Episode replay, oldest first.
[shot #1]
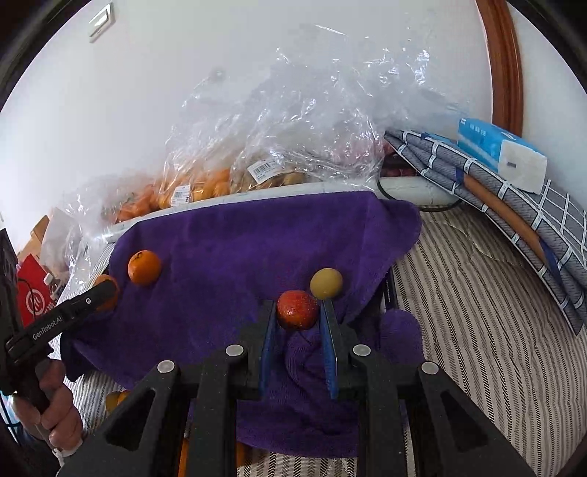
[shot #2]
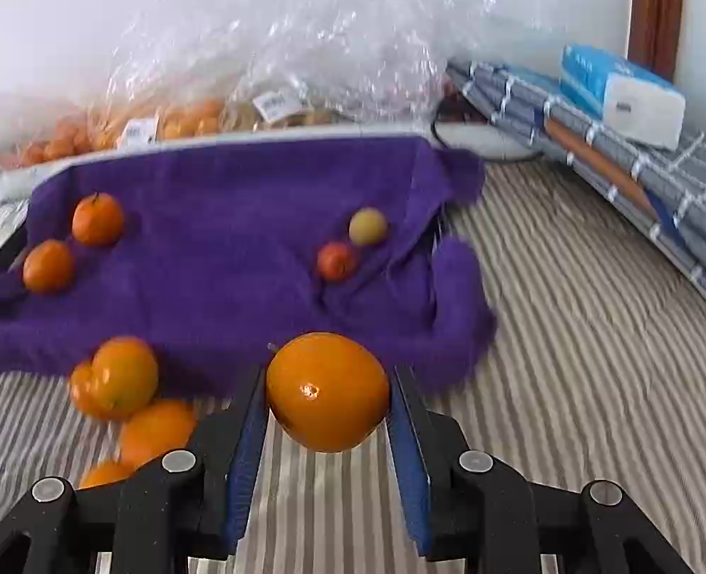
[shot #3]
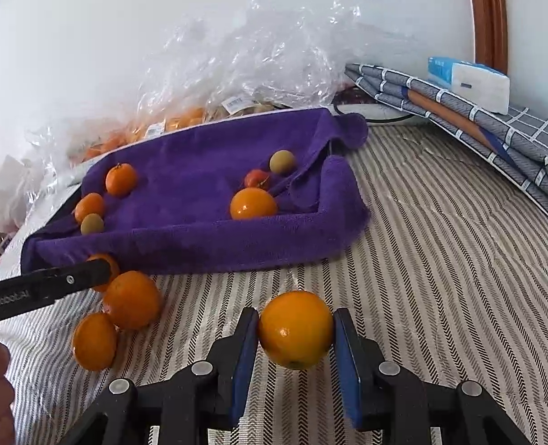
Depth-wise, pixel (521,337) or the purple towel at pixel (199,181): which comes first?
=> Pixel (521,337)
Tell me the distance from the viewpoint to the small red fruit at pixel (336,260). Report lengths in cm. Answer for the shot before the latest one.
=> 24.4 cm
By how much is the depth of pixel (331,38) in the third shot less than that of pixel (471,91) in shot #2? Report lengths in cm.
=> 8.0 cm
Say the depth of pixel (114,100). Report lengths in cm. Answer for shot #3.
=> 48.4 cm
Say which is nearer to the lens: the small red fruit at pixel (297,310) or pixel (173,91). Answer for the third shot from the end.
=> The small red fruit at pixel (297,310)
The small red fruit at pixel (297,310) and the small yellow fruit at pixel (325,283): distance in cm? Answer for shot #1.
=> 5.5 cm
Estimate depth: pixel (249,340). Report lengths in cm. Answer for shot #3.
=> 9.0 cm
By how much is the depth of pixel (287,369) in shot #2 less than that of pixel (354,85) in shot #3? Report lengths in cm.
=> 24.2 cm
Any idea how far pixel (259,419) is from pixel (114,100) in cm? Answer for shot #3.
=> 62.0 cm
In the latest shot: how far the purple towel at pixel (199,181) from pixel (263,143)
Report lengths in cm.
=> 9.1 cm
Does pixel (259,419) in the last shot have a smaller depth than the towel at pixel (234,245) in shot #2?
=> Yes
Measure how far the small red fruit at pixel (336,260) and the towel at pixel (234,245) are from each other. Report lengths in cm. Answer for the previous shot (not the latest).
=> 7.7 cm
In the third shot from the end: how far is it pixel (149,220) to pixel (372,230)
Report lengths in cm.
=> 29.3 cm
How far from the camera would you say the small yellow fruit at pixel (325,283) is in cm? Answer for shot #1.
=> 15.6 cm
